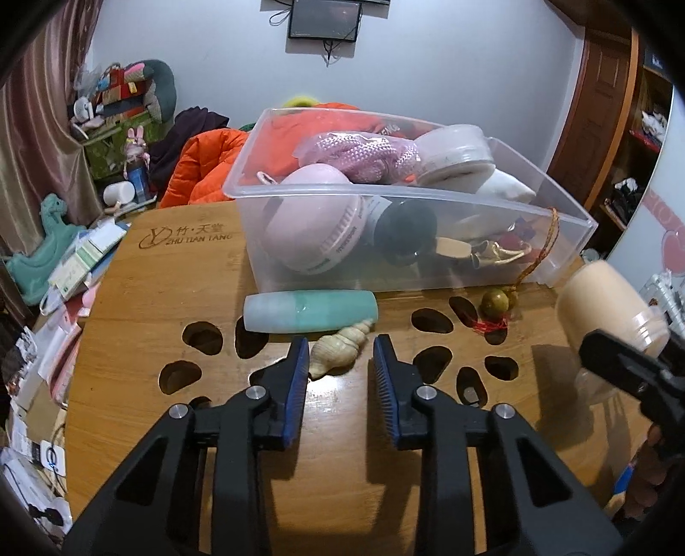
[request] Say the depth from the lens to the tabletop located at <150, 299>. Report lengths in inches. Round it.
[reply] 5
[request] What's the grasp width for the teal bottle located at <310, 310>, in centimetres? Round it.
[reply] 2
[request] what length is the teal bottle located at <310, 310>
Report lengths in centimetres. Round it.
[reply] 7
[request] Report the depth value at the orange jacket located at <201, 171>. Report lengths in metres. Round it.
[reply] 0.35
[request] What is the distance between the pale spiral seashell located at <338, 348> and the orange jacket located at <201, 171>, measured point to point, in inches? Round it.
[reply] 15
